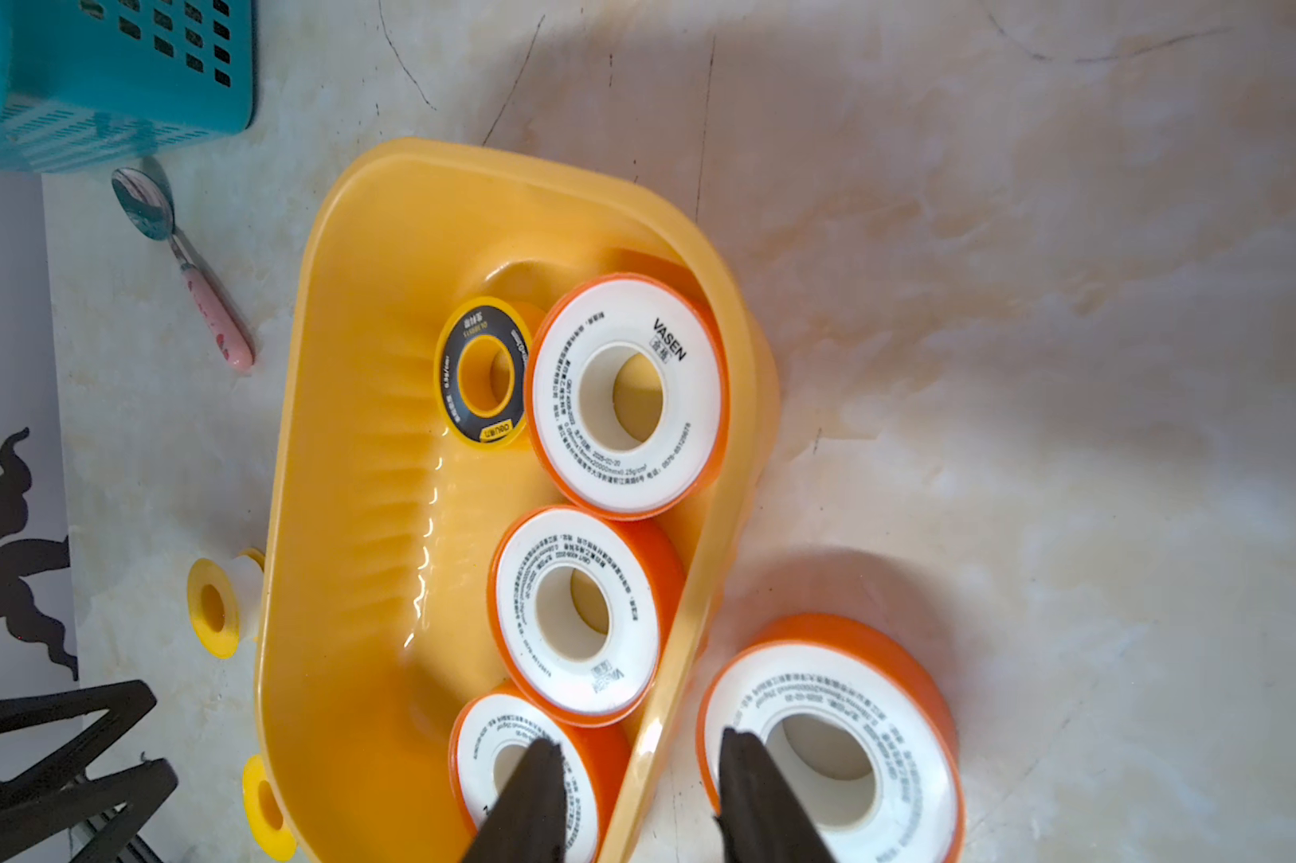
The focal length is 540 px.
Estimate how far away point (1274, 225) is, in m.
0.117
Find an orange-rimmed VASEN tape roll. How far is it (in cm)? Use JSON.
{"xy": [847, 714], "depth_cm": 14.6}
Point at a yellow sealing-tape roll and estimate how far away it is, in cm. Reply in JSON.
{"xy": [221, 585], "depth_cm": 31.7}
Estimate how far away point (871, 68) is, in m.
0.153
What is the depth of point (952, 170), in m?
0.145
